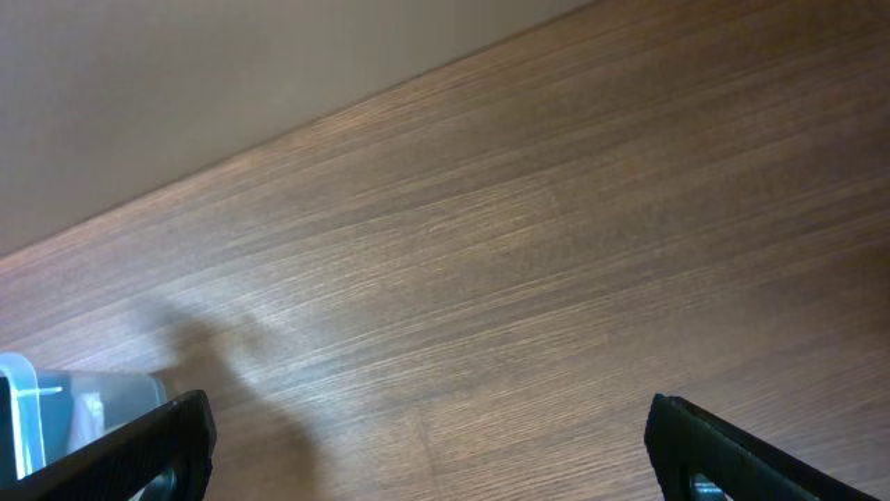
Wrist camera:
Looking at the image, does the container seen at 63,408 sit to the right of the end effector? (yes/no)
no
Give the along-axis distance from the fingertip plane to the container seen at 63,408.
Something like 0.158 meters.
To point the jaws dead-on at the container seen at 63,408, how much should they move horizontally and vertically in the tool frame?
It's 0.259 meters left and 0.154 meters down in the gripper's frame.
